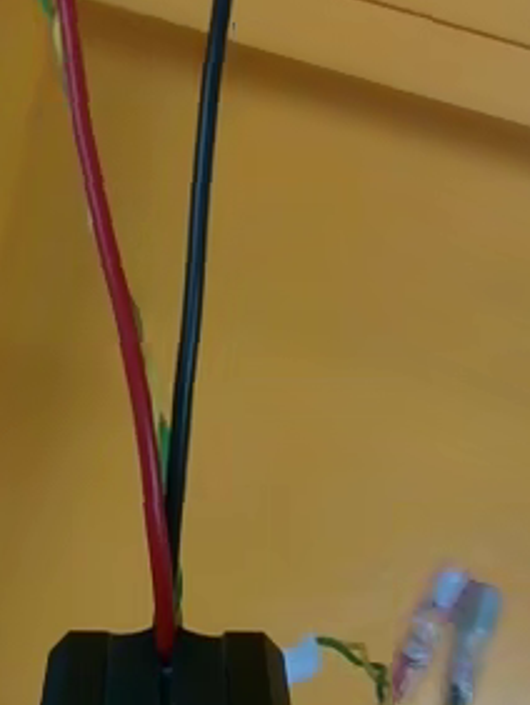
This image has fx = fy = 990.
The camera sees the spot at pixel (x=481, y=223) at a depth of 10.9 inches.
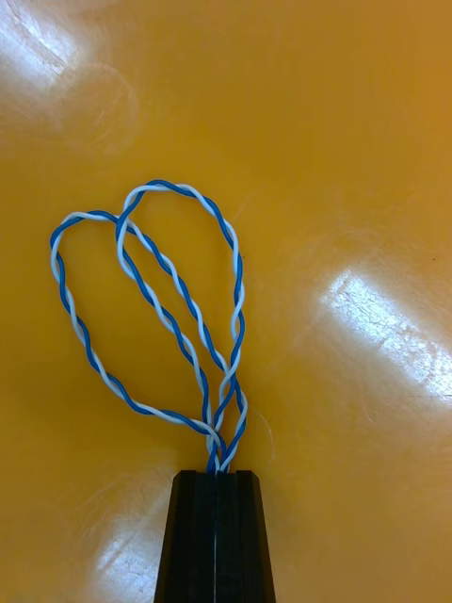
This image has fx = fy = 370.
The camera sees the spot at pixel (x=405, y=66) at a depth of 3.4 inches.
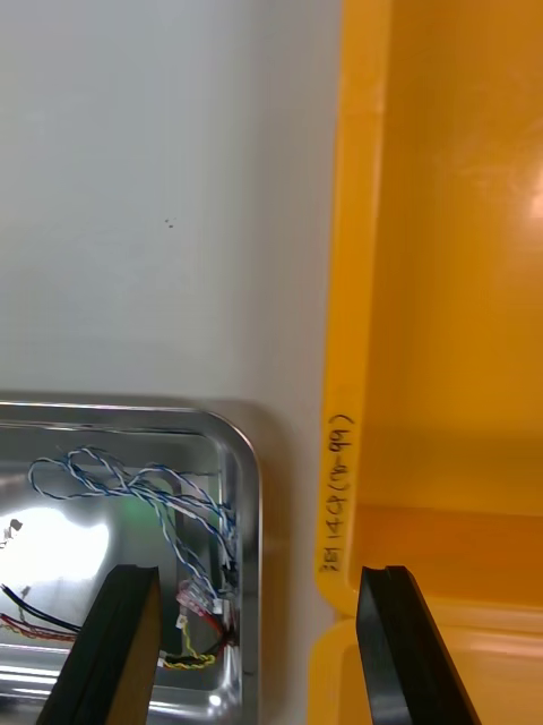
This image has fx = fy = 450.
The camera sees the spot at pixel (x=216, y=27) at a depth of 8.2 inches.
